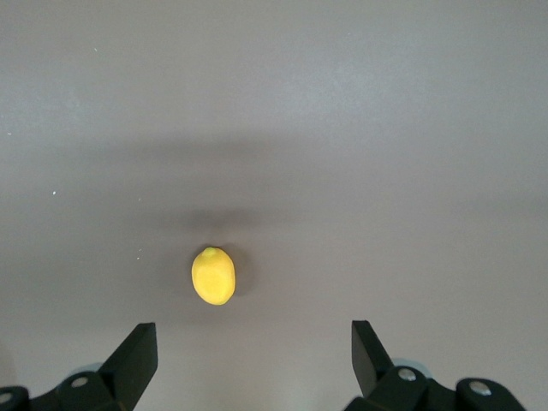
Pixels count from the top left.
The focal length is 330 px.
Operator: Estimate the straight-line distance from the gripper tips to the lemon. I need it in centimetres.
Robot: 33.0
